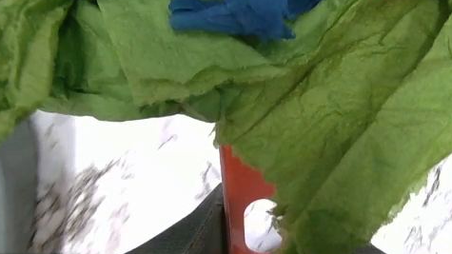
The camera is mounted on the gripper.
Need the left-right offset of the crumpled green paper scrap located at column 357, row 123 wrt the fingertips. Answer in a sentence. I need to move sideways to line up with the crumpled green paper scrap located at column 357, row 123, and the move is 2.3 cm right.
